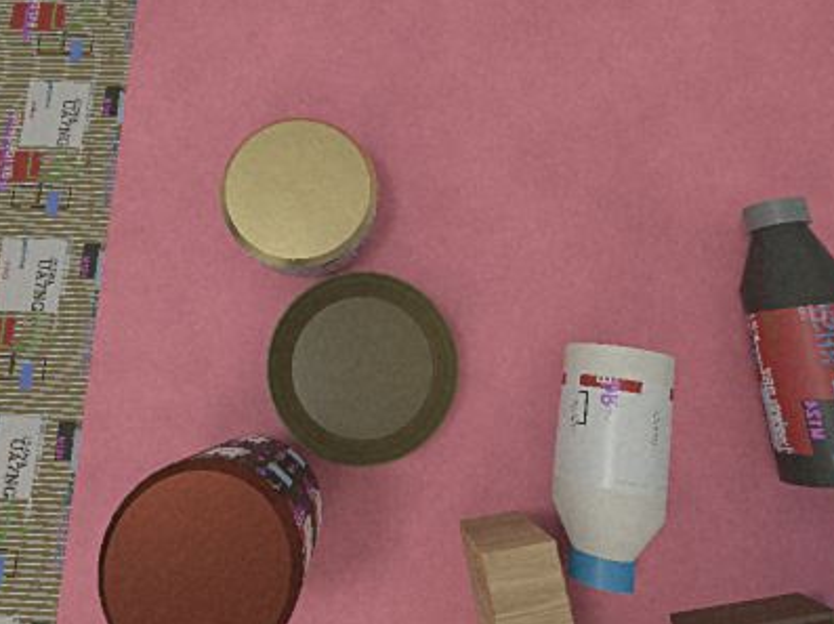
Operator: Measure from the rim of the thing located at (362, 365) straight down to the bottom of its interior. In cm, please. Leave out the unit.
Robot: 1.4
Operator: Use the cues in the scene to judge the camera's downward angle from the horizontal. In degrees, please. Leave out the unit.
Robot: 81
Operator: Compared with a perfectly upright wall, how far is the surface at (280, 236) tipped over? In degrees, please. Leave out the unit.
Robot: 90
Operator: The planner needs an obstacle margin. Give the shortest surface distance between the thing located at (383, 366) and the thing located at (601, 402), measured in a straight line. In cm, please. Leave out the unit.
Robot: 5.2
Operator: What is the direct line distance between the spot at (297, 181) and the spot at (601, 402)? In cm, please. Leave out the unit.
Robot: 18.7
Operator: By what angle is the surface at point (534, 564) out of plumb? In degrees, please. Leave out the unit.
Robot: 90
